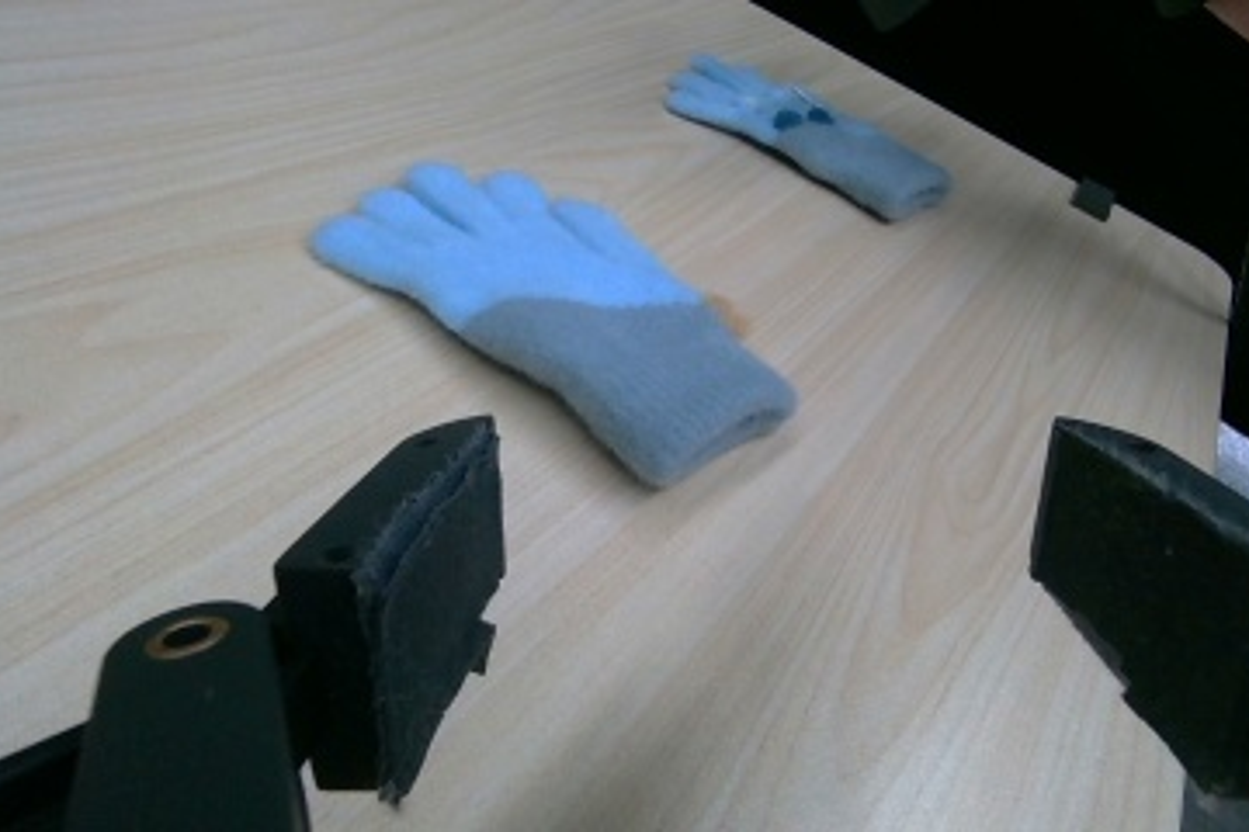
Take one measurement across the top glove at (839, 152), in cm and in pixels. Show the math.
Actual size ~ 13.6 cm
Opposite edges: (680, 71), (940, 203)
Apparent size = sqrt((940 - 680)**2 + (203 - 71)**2) = 292 px
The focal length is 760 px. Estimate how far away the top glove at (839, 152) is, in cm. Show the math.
Distance from the camera = focal length * actual size / apparent size = 760 * 13.6 / 292 = 35.4 cm
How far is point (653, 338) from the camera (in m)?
0.196
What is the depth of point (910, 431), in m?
0.228
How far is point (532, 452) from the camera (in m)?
0.180
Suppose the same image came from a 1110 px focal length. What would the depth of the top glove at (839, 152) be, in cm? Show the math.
Distance from the camera = focal length * actual size / apparent size = 1110 * 13.6 / 292 = 51.7 cm
